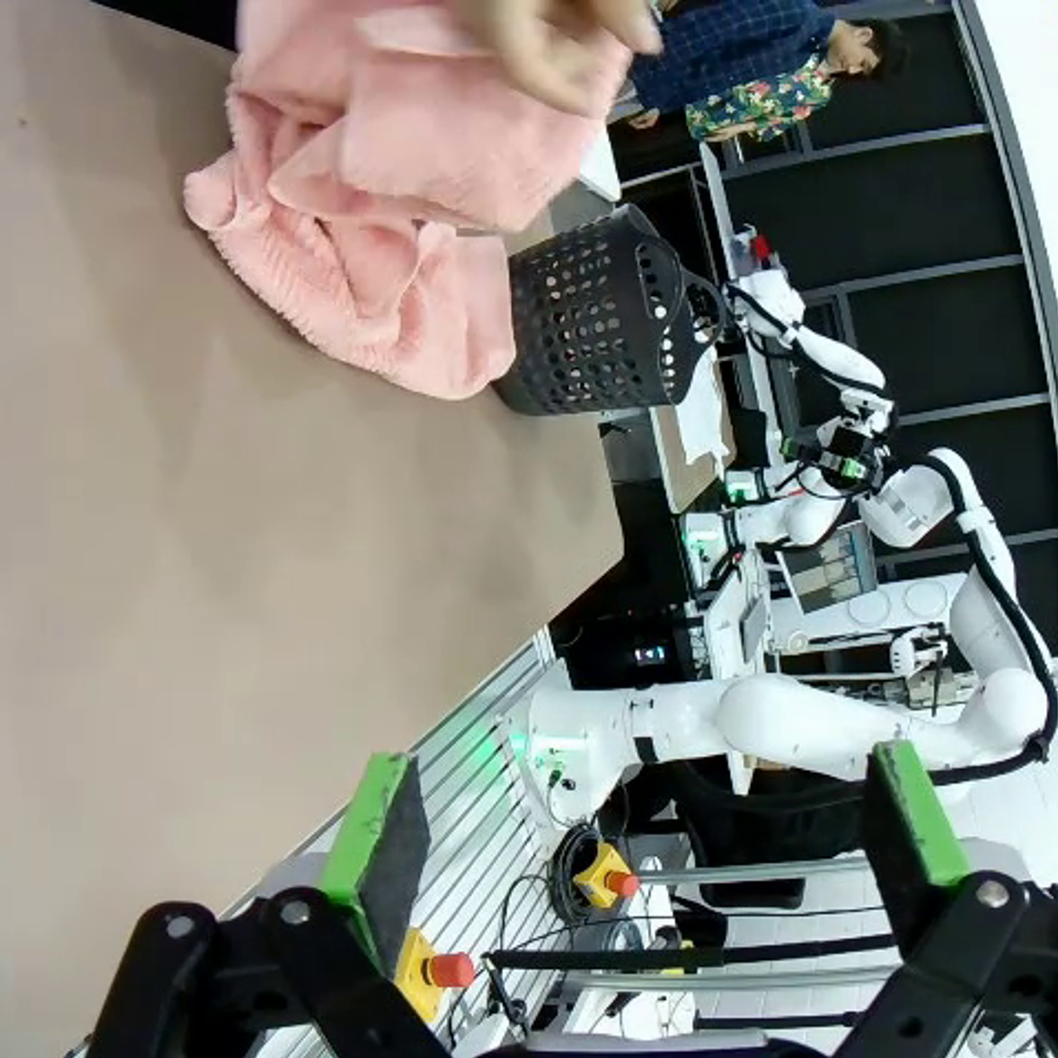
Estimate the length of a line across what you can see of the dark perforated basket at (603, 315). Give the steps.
Actual span ≈ 22.8 cm
Edges: (598, 411), (615, 210)
Span in the image = √((615 − 598)² + (411 − 210)²) = 202 px
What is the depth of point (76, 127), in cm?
35.2
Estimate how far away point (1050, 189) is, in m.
3.624
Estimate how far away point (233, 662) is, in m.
0.461
